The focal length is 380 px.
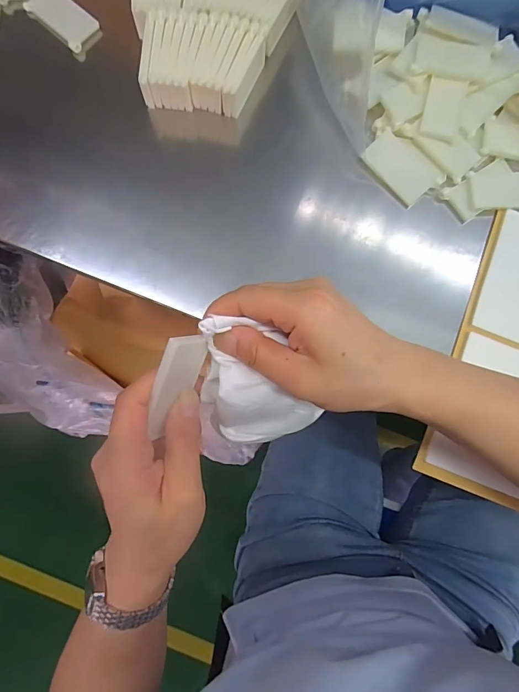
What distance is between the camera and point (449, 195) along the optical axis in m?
0.39

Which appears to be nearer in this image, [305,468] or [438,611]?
[438,611]

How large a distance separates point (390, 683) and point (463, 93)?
0.51m

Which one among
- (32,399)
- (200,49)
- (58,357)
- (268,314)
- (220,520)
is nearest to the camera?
(268,314)

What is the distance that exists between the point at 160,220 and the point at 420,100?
61.5 centimetres

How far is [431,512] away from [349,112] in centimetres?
51.7

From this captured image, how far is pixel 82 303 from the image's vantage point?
850mm

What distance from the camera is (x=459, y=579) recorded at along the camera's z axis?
1.563 ft

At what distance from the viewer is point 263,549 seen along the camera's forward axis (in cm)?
49.0

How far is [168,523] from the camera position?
22.6cm

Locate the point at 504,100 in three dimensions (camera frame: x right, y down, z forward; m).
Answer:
(0.254, -0.255, 0.399)

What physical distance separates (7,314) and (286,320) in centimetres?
52.7

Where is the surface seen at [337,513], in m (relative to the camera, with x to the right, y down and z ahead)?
(0.102, 0.220, 0.503)

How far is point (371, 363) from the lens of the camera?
221 mm

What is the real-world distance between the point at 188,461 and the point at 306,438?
302mm

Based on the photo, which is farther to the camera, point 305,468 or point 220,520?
point 220,520

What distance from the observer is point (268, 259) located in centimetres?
115.5

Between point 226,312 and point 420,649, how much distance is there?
0.28 metres

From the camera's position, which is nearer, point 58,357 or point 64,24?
point 64,24

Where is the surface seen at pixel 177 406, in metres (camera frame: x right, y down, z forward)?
(-0.053, 0.039, 0.247)

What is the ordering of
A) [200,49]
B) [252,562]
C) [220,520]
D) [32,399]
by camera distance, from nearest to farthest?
1. [200,49]
2. [252,562]
3. [32,399]
4. [220,520]

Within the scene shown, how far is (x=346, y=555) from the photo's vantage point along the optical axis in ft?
1.52

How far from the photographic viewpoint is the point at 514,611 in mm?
470
